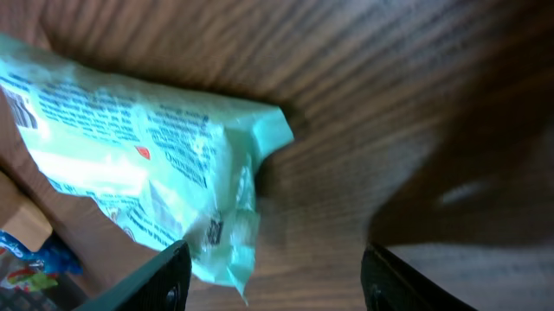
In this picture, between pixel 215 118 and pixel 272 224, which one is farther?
pixel 272 224

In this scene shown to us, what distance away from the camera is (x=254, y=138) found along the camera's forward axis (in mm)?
84

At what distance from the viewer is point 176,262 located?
0.272ft

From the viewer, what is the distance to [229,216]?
90mm

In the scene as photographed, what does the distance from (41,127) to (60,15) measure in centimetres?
5.1

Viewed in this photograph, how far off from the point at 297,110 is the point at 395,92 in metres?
0.03

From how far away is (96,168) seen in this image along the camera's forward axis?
0.10 meters

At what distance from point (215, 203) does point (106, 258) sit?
1.006ft

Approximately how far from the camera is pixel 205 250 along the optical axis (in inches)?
3.73

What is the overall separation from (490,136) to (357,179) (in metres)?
0.04

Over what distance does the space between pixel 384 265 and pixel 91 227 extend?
292mm

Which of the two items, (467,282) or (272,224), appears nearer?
(467,282)

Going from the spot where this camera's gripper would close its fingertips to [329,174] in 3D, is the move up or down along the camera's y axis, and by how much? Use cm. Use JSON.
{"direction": "up", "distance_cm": 2.8}

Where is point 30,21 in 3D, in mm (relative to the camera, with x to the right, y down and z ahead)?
(-114, -62, 130)

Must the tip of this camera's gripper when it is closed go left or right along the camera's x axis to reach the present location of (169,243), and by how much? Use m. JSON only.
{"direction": "left", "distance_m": 0.038}

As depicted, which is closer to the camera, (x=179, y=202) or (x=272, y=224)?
(x=179, y=202)

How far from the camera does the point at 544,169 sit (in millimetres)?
62

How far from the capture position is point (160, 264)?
0.07 metres

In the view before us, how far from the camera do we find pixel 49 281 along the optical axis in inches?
17.44

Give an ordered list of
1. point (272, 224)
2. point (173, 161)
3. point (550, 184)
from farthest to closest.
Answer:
point (272, 224) > point (173, 161) > point (550, 184)

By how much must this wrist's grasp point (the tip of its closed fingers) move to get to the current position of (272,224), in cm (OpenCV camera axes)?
(-0.1, -0.4, 2.8)

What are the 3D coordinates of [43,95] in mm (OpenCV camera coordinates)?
(-78, -20, 94)

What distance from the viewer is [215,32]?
0.277 feet

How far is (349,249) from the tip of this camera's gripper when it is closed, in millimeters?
32

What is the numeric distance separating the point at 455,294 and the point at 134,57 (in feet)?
0.47

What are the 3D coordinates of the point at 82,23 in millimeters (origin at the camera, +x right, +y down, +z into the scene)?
(-78, -53, 113)

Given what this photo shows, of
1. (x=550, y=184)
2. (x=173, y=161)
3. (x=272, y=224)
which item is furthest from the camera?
(x=272, y=224)
